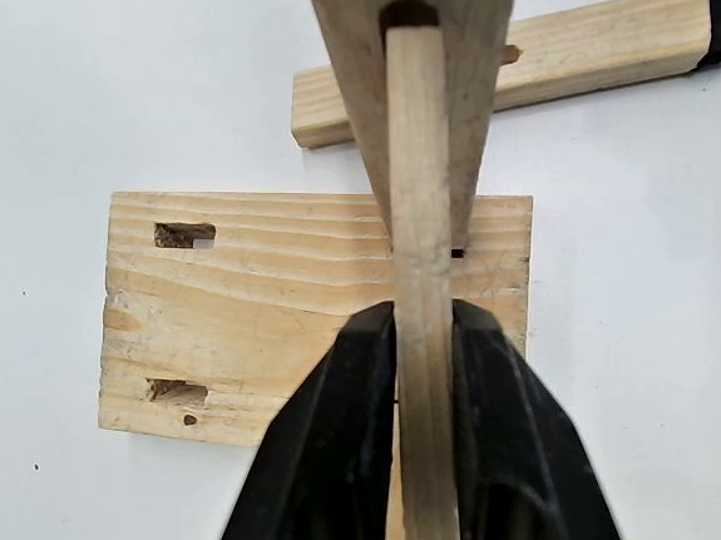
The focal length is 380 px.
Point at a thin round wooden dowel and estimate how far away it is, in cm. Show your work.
Pixel: (419, 182)
Endpoints: (393, 275), (449, 272)
Apparent size = √((449 - 393)² + (275 - 272)²) = 56 px
Real size ≈ 1.2 cm
Depth = focal length × real size / apparent size = 380 × 1.2 / 56 = 8.1 cm
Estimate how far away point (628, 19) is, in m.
0.17
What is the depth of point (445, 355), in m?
0.08
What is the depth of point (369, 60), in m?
0.08
